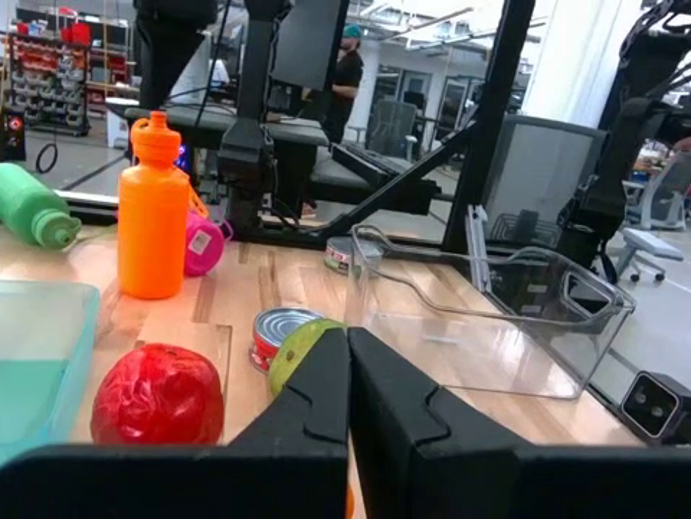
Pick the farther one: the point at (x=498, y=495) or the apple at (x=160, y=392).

apple at (x=160, y=392)

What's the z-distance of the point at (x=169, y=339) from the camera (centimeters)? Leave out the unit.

43.3

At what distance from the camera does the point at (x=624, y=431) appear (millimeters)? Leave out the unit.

439

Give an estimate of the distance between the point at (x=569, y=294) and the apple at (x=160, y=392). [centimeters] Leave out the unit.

49.0

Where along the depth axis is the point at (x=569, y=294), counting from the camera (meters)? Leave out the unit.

0.579

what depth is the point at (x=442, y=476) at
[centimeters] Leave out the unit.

5.3

